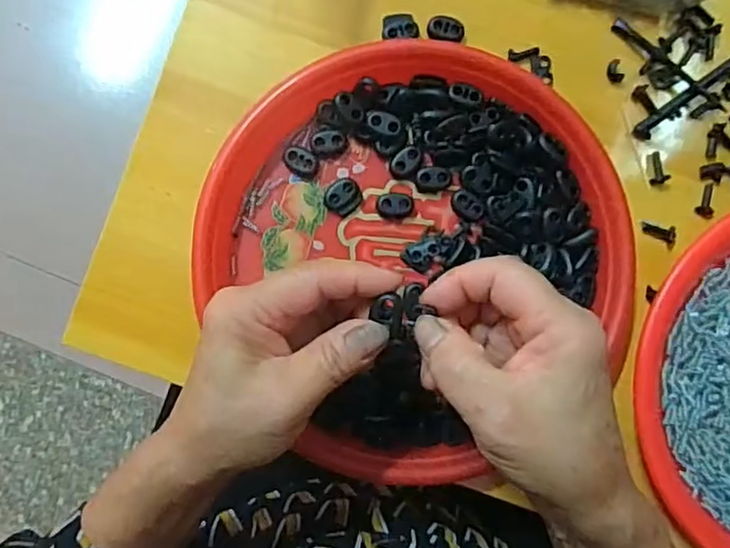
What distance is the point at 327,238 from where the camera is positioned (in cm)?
36.1

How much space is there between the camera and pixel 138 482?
0.878 feet

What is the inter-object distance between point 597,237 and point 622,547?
6.56 inches

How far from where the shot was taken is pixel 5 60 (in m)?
0.863

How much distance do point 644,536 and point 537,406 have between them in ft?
0.265

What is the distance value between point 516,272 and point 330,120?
15.7 centimetres

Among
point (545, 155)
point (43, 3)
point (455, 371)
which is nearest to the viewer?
point (455, 371)

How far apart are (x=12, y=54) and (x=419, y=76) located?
0.768 metres

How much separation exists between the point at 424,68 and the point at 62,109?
768 mm

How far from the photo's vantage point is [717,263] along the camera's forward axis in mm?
371

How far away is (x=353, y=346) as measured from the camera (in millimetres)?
268

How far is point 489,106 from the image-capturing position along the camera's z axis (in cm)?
36.2

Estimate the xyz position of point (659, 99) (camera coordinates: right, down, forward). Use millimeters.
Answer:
(175, -104, 377)

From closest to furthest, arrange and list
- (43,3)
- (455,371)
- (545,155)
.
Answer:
(455,371)
(545,155)
(43,3)

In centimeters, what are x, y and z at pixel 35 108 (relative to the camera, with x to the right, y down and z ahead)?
(-49.1, -24.7, 90.2)

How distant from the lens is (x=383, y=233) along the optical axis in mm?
362

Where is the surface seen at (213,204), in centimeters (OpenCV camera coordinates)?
(-8.3, -3.8, 33.5)

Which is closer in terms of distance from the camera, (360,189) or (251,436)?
(251,436)

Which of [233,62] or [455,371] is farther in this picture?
[233,62]

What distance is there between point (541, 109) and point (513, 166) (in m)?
0.035

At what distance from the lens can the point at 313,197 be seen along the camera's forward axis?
36.1cm

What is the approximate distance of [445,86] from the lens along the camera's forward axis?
35.5 centimetres
